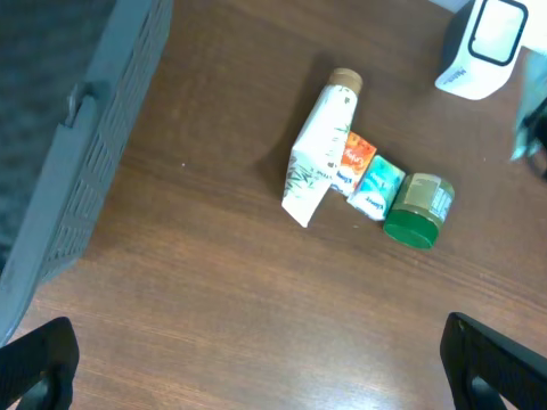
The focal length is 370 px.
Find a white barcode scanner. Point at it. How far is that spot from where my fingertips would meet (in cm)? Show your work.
Where the fingertips would meet: pixel (258, 336), depth ~ 9.5 cm
White barcode scanner: pixel (484, 30), depth ~ 51.1 cm
Forward = object depth - fingertip depth = 51.1 - 9.5 = 41.6 cm
Right of the fingertips ~ 31.1 cm
Down from the fingertips ~ -27.9 cm
Straight-line distance = sqrt(forward**2 + right**2 + down**2) = sqrt(41.6**2 + 31.1**2 + (-27.9)**2) = 59.0 cm
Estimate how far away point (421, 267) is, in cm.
52.3
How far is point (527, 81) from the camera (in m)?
0.610
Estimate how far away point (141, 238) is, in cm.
44.9
